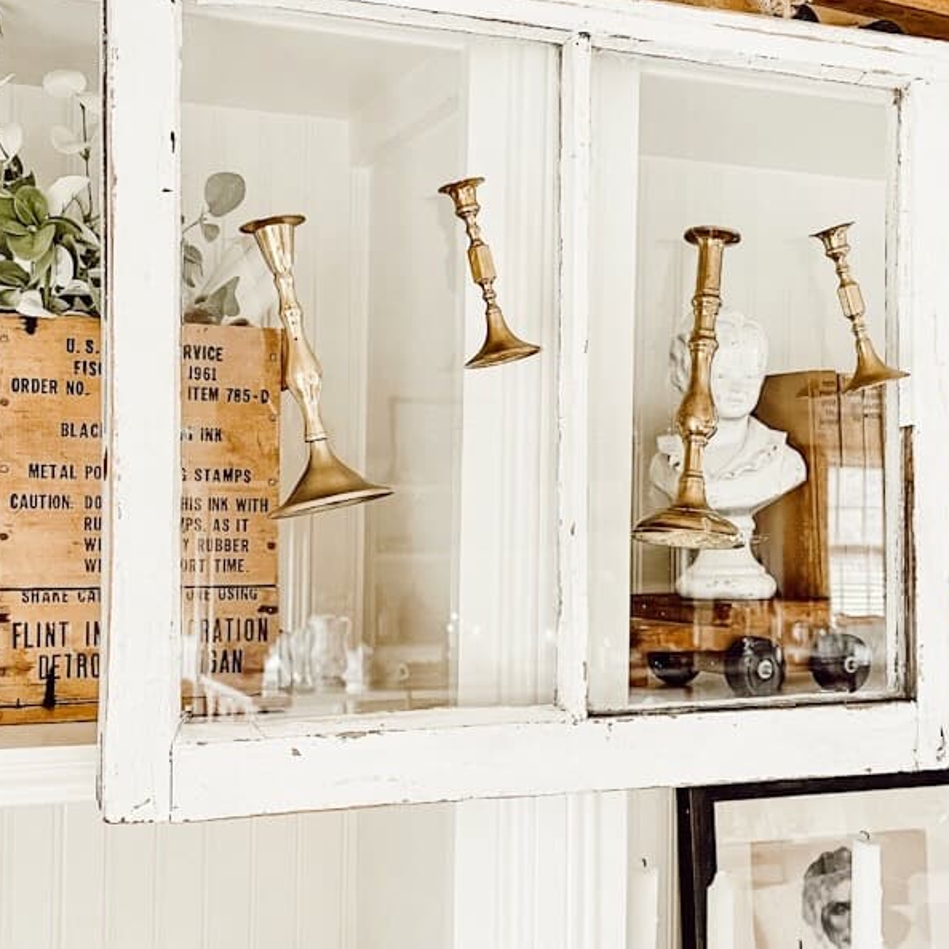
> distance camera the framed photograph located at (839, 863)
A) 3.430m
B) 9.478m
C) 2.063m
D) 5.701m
C) 2.063m
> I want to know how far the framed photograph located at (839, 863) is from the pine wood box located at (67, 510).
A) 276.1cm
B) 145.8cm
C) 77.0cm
C) 77.0cm
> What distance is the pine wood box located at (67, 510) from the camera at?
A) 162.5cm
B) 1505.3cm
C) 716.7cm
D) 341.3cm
A) 162.5cm
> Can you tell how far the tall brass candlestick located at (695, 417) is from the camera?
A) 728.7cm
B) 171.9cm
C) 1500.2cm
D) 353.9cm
B) 171.9cm
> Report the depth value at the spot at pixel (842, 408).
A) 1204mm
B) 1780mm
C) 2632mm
B) 1780mm
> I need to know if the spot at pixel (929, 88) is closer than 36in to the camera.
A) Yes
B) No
B) No
